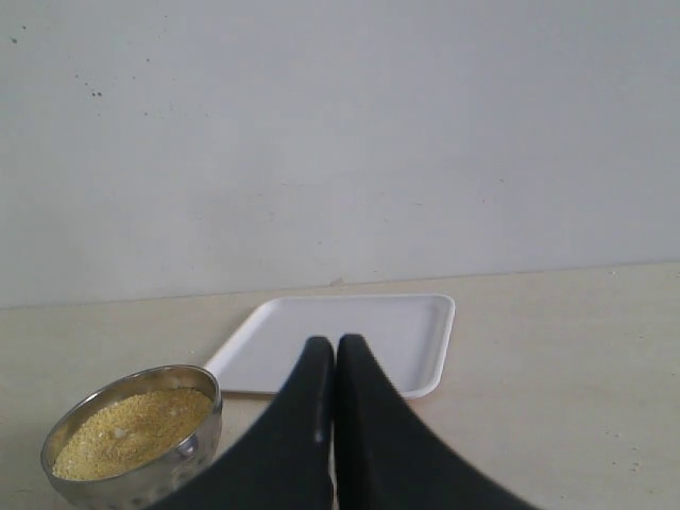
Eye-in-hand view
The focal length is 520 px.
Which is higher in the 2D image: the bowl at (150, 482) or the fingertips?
The fingertips are higher in the 2D image.
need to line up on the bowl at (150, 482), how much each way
Move the gripper 13.0 cm to the left and 22.6 cm down.
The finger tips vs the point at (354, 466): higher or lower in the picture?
The finger tips are higher in the picture.
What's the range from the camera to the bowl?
Roughly 37.5 cm from the viewpoint.
